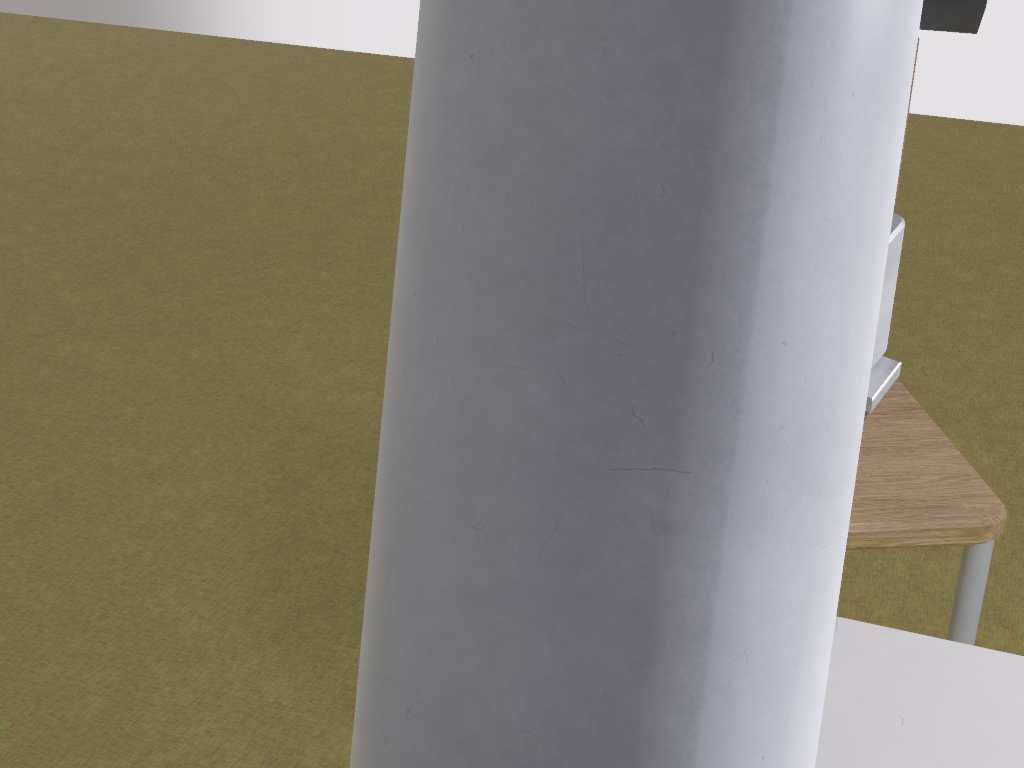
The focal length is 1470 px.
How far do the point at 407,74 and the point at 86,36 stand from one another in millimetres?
1285

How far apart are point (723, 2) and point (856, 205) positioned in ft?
0.128

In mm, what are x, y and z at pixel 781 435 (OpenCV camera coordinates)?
(42, 8, 229)

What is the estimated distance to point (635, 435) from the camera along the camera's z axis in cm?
22.2

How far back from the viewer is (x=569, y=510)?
225 mm

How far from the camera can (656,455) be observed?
0.730ft

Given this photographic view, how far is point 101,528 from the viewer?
2.263 meters

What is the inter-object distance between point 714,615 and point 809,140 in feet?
0.243

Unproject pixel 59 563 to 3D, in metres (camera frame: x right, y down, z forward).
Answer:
(-0.667, 0.265, 2.170)

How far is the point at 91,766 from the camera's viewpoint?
5.795 feet

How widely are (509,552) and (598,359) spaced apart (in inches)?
1.32

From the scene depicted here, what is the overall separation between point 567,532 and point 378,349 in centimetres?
269.6

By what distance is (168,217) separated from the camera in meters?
3.589

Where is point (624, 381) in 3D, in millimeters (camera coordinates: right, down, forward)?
(17, 0, 220)

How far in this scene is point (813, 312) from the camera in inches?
8.97

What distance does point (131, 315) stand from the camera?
3027 mm

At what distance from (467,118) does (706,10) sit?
0.041m

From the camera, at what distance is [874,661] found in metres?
0.752
